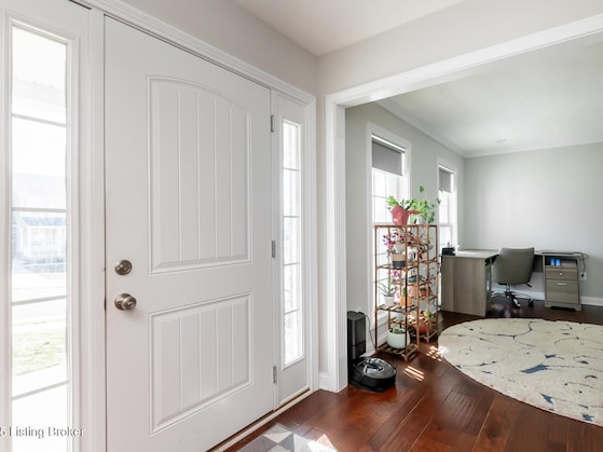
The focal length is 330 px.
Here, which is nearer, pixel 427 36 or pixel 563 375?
pixel 427 36

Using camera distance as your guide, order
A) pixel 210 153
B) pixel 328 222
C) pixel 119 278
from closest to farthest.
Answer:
pixel 119 278 → pixel 210 153 → pixel 328 222

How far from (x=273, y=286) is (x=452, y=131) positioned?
3.70 m

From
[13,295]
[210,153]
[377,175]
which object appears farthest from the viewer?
[377,175]

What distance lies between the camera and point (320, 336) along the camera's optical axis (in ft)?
8.14

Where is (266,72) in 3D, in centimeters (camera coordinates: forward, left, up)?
(209, 21, 96)

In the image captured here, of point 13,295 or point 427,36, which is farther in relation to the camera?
point 427,36

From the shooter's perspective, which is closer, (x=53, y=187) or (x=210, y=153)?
(x=53, y=187)

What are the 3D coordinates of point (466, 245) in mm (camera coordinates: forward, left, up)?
(5986, -3051, -359)

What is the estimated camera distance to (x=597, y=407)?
2089mm

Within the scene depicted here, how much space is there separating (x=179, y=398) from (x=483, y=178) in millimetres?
5973

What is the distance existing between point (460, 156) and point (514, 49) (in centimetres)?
447

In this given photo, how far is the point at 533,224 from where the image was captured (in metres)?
5.39

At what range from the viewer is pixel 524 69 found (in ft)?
8.96

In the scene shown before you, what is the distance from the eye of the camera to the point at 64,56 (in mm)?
1296

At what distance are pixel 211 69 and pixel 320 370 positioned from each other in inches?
84.3

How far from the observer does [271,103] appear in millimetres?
2135

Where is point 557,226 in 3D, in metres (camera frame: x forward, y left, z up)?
(5.19, -4.13, 0.00)

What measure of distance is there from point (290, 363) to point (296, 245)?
31.9 inches

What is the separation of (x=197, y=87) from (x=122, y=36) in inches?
14.9

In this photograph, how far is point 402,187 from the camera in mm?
3887

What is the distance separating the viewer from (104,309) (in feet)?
4.52

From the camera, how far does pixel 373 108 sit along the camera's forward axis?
10.8 ft
